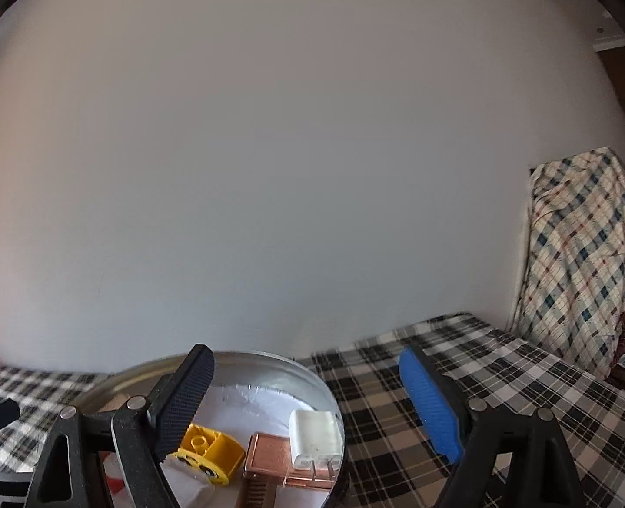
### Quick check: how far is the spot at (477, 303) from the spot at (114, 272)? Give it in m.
~0.652 metres

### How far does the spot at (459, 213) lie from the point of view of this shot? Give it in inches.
~16.7 inches

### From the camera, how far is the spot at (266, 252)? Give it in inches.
~14.4 inches

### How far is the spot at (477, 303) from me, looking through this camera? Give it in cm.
~45.8 centimetres

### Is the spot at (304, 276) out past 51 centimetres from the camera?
no

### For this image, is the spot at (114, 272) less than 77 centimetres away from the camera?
yes

